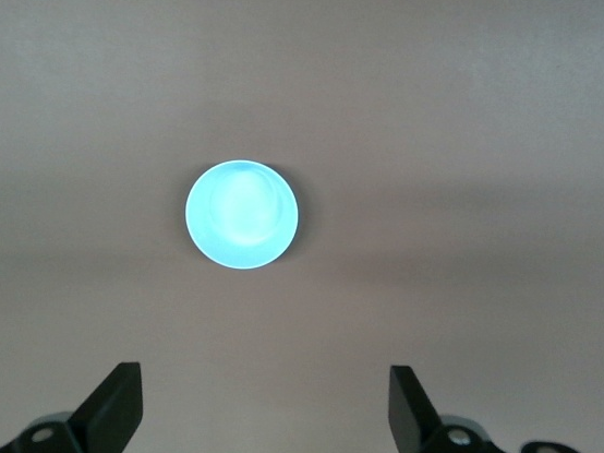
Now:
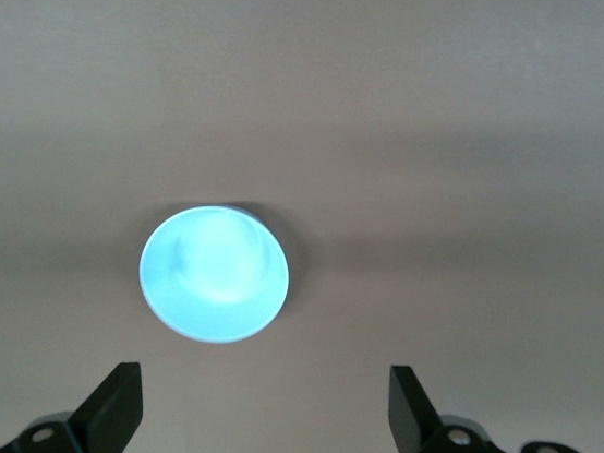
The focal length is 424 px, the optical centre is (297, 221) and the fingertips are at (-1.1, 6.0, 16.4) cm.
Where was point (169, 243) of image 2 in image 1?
[206, 194]
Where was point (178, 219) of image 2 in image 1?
[214, 172]
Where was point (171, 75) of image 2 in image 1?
[213, 62]
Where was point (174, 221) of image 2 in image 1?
[212, 173]
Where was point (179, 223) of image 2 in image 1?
[214, 176]
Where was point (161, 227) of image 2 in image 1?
[204, 176]
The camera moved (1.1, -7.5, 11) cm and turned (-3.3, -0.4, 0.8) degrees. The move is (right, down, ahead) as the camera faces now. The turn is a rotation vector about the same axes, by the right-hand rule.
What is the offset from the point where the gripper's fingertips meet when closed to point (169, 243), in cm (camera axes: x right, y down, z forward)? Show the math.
Same point in image 1: (206, 194)
Lens distortion: small
Without the rotation = (206, 194) rotated by (3.3, 0.4, -0.8) degrees = (208, 171)
Parallax in y = 171 - 243 = -72 px
Pixels from centre = 171 - 221 = -50 px
Depth = (focal length * move down - pixels from centre * move ahead) / parallax = (424 * (-7.5) - (-50) * 11) / (-72) = (-3180 - (-550)) / (-72) = -2630 / (-72) = 36.5 cm
Right of the camera = (x - centre x) * depth / focal length = (169 - 297) * 36.5 / 424 = -11.0 cm
Down from the camera = (y - centre y) * depth / focal length = (243 - 221) * 36.5 / 424 = 1.9 cm
Offset = (right, down, depth) - fingertips = (-11.0, 1.9, 36.5) - (-1.1, 6.0, 16.4) = (-9.9, -4.1, 20.1) cm
Would the fingertips close on that exact spot? no
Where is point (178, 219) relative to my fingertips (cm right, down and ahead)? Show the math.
Same point in image 1: (214, 172)
Lens distortion: small
Without the rotation = (214, 172) rotated by (3.3, 0.4, -0.8) degrees = (216, 148)
Parallax in y = 148 - 219 = -71 px
Pixels from centre = 148 - 221 = -73 px
Depth = (focal length * move down - pixels from centre * move ahead) / parallax = (424 * (-7.5) - (-73) * 11) / (-71) = (-3180 - (-803)) / (-71) = -2377 / (-71) = 33.5 cm
Right of the camera = (x - centre x) * depth / focal length = (178 - 297) * 33.5 / 424 = -9.4 cm
Down from the camera = (y - centre y) * depth / focal length = (219 - 221) * 33.5 / 424 = -0.2 cm
Offset = (right, down, depth) - fingertips = (-9.4, -0.2, 33.5) - (-1.1, 6.0, 16.4) = (-8.3, -6.2, 17.1) cm
Would the fingertips close on that exact spot? no
